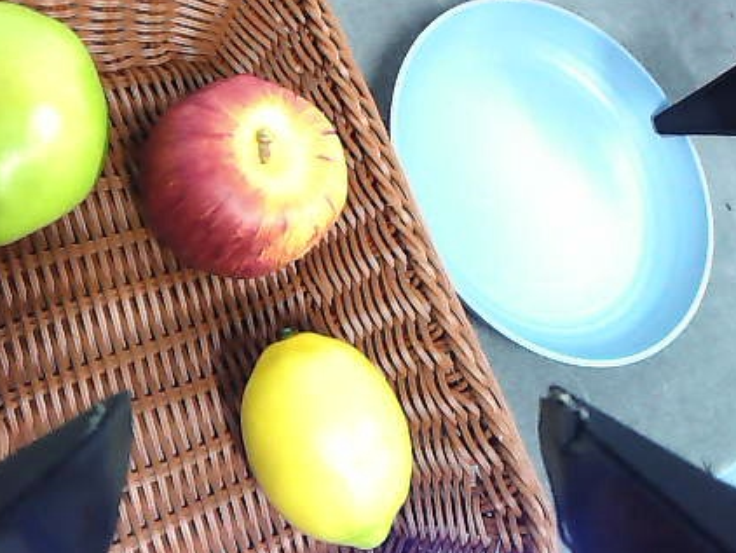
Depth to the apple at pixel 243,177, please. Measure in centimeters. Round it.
27 cm
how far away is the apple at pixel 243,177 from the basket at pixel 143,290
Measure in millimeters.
74 mm
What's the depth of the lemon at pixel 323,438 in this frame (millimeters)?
267 mm
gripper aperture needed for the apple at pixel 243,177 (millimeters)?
74 mm
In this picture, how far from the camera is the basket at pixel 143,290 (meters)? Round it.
0.31 m
